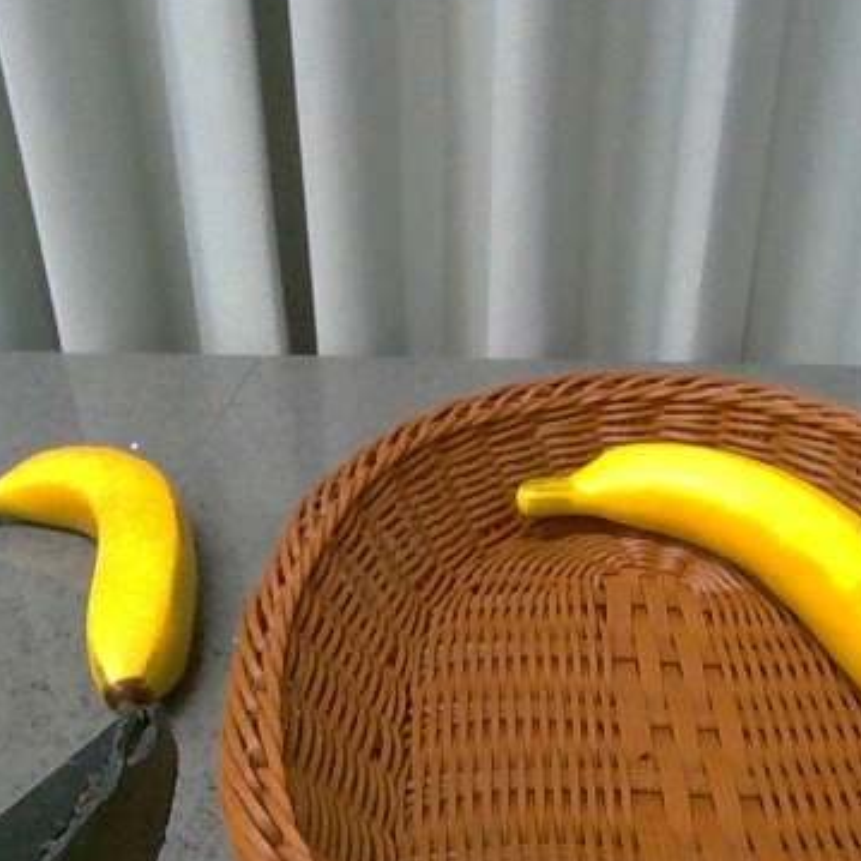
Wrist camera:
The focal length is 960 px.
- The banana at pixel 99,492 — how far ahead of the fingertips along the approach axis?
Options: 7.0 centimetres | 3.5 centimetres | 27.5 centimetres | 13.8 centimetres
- 27.5 centimetres
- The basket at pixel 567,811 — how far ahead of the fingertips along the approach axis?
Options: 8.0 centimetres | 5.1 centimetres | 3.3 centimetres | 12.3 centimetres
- 12.3 centimetres
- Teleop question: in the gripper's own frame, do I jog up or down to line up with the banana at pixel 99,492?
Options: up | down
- down
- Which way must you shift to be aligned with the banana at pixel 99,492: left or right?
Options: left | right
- left
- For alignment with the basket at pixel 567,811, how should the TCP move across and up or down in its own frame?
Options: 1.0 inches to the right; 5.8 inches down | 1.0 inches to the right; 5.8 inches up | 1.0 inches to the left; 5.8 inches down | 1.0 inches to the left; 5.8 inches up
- 1.0 inches to the right; 5.8 inches down
